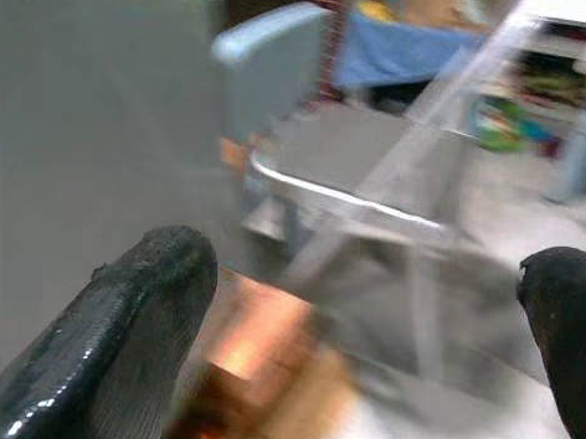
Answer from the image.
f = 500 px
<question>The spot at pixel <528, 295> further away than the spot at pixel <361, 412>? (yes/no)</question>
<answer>no</answer>
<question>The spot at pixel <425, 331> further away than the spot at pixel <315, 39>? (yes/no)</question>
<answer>no</answer>
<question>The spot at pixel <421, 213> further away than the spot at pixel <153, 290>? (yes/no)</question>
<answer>yes</answer>
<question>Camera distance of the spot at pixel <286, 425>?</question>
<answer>85.7 centimetres</answer>
